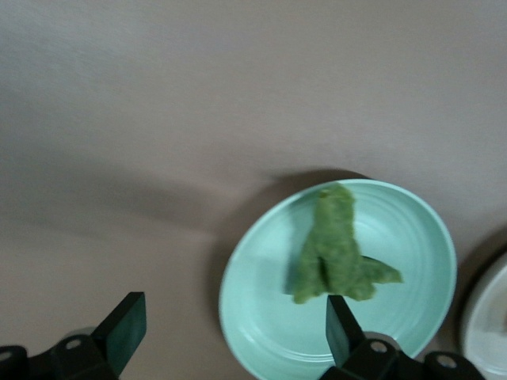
What two moves in the plane perpendicular to the gripper's axis would put the TCP in line with the green plate at (275, 336)?
Options: 27 mm to the left, 68 mm down | 27 mm to the right, 68 mm down | 27 mm to the right, 68 mm up | 27 mm to the left, 68 mm up

27 mm to the right, 68 mm down

If we only count the gripper's forward direction, how far is the green plate at (275, 336) from the fingertips?
Options: 58 mm | 91 mm

91 mm

